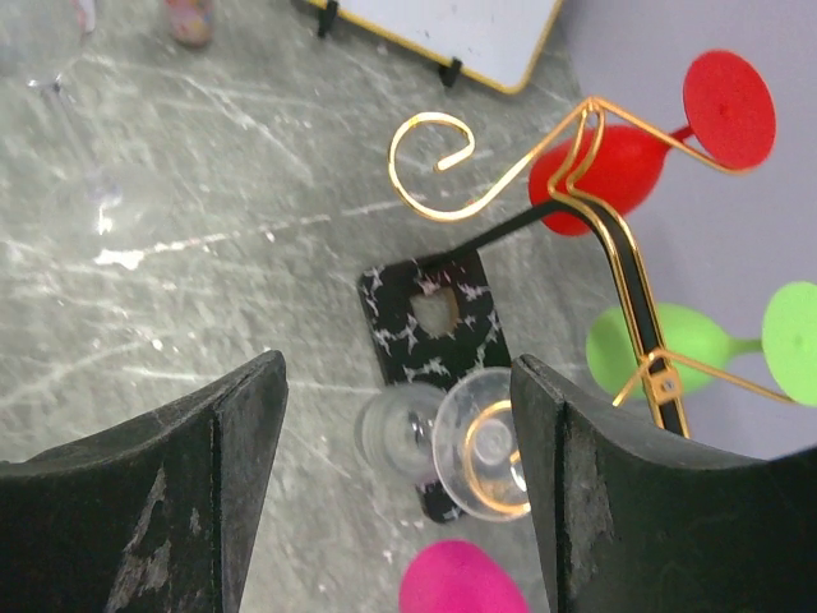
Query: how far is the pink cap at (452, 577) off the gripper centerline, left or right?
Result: Right by 1.0 in
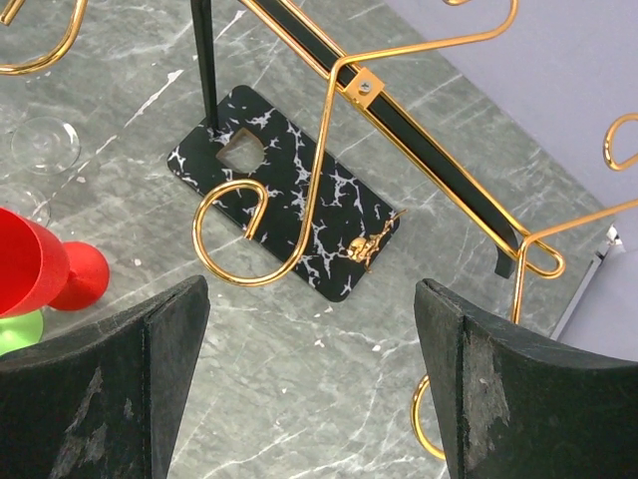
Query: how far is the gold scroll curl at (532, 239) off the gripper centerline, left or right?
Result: Right by 4.8 in
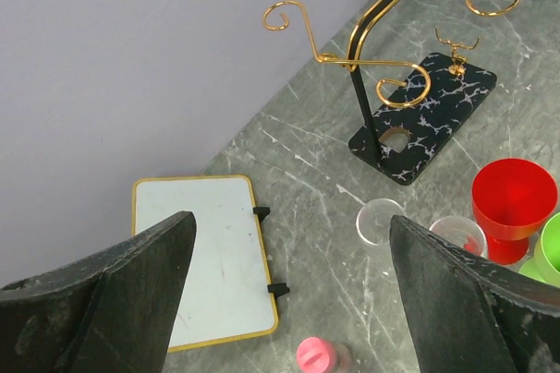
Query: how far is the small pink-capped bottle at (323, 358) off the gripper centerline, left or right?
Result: Right by 1.3 in
